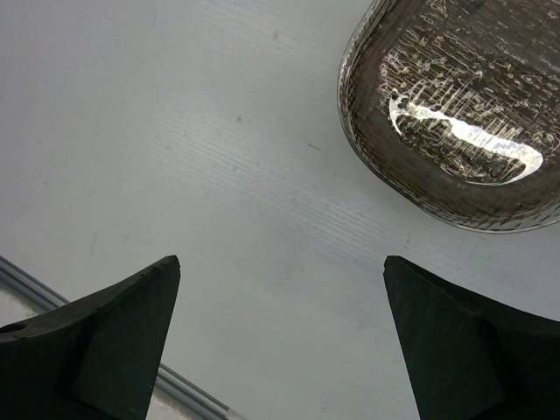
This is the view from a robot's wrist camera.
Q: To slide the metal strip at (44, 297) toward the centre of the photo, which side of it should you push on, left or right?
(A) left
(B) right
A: (A) left
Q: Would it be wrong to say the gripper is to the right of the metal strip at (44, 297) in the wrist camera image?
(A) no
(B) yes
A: (A) no
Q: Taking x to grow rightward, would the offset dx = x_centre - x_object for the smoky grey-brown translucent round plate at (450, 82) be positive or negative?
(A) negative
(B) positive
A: (A) negative
